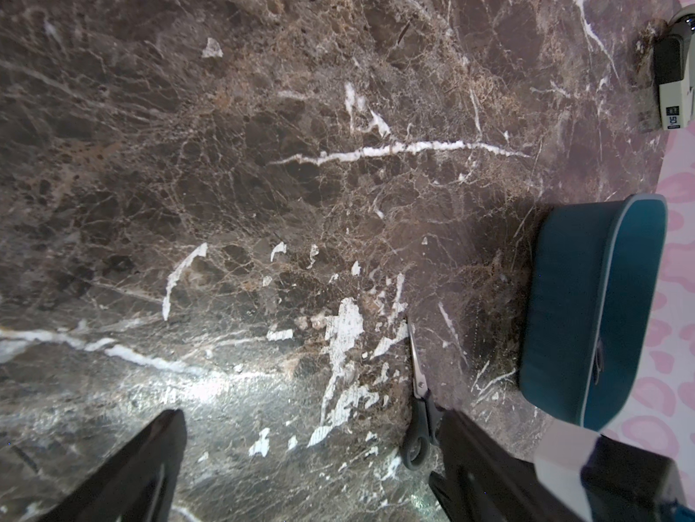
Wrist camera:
Input: How far does pixel (73, 229) lie from the point of view of this shot?
Output: 114 millimetres.
Input: Compute the depth of the storage box @ (572, 307) in camera coordinates.
Output: 319 millimetres.
Input: Distance from camera to pixel (581, 341): does it exceed 130 millimetres?
Output: Yes.
Input: Less than 500 millimetres from the camera: is that where pixel (475, 96) is?
Output: Yes.
Input: In this picture, how far from the camera is pixel (22, 108)?
Output: 100 millimetres.
